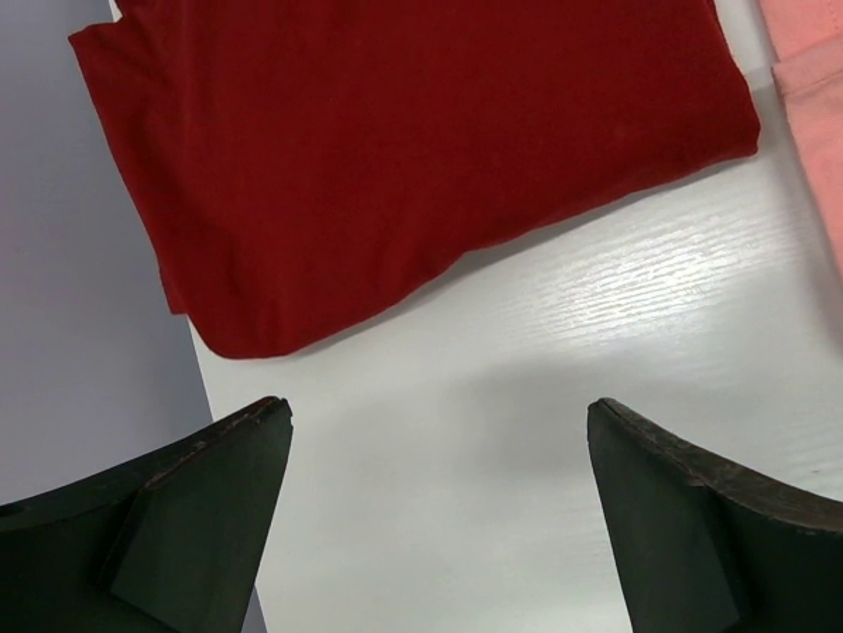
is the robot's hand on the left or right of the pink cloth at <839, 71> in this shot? Left.
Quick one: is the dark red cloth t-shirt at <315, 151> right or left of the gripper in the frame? Left.
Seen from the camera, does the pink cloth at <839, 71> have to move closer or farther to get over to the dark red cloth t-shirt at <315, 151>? Farther.
